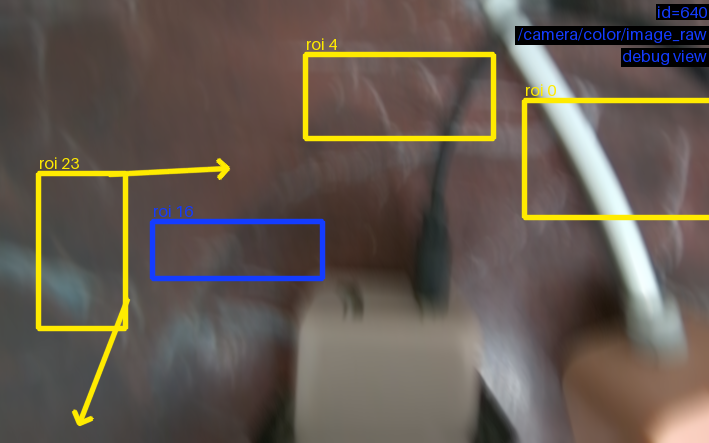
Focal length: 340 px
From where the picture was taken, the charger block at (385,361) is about 7.2cm away.
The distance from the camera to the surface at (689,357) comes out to 8.4cm.
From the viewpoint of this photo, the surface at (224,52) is 8.9cm away.
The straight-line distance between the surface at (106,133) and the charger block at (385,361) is 8.7cm.
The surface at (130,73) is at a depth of 8.9cm.
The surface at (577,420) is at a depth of 10.0cm.
